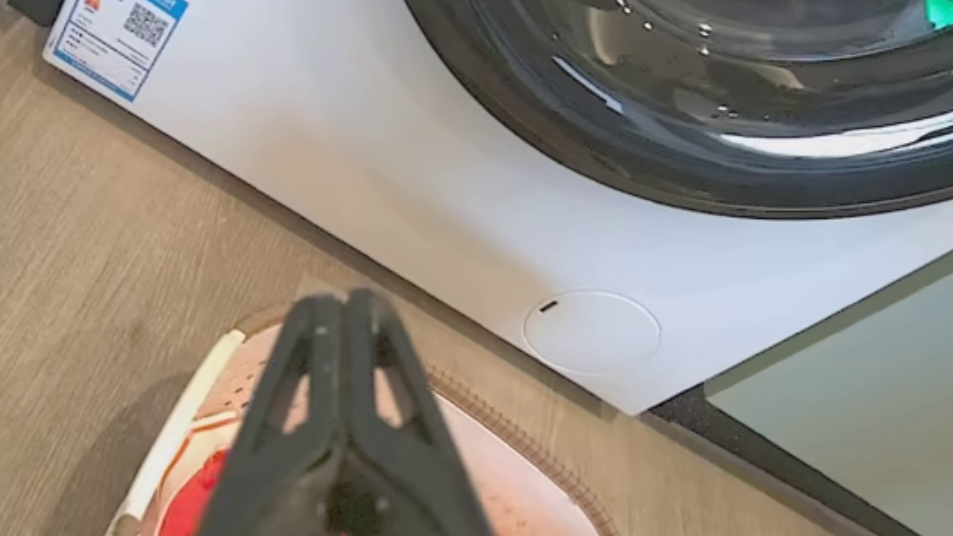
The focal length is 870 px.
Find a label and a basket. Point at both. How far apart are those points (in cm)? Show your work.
Label: at (114, 32), depth ≈ 62.3 cm
Basket: at (547, 519), depth ≈ 54.0 cm
Difference across the image ≈ 43.4 cm
Depth difference = 62.3 − 54.0 = 8.3 cm
Straight-line distance = √(difference across the image² + depth difference²) = √(43.4² + 8.3²) = 44.2 cm
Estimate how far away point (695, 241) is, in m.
0.639
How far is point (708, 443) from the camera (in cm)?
90.1
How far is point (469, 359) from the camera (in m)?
0.767
